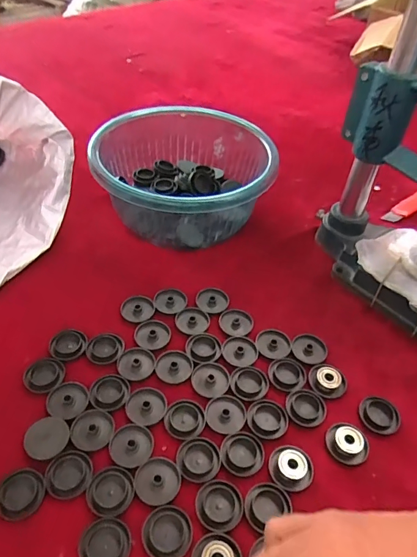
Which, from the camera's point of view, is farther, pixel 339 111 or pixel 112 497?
pixel 339 111

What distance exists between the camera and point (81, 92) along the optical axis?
789 mm

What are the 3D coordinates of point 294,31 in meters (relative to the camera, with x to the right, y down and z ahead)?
(0.227, -0.653, 1.128)

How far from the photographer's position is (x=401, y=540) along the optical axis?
218 millimetres

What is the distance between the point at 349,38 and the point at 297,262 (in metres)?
0.893

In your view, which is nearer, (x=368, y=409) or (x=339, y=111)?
(x=368, y=409)

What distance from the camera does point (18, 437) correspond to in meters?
0.331

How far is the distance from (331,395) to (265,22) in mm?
1127

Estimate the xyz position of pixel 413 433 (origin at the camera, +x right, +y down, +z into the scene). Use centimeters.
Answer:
(17.1, 12.9, 35.7)

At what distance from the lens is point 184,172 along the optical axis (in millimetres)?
585

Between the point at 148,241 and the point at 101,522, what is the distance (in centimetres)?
29.2

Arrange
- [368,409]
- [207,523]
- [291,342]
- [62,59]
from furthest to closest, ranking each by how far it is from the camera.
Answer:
[62,59] → [291,342] → [368,409] → [207,523]

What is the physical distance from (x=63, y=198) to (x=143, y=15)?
0.841 m

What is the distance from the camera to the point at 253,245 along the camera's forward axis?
501 millimetres

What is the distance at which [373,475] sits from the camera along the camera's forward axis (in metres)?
0.328

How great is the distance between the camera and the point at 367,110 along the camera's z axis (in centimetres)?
40.4

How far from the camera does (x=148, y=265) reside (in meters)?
0.476

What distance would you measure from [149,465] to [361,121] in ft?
1.197

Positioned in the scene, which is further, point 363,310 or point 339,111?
point 339,111

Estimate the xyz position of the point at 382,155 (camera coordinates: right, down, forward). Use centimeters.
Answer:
(17.1, -12.0, 41.8)

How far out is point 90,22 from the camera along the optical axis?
1.051 metres

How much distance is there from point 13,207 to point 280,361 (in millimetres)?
375

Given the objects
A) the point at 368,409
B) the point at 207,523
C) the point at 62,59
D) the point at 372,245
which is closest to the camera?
the point at 207,523
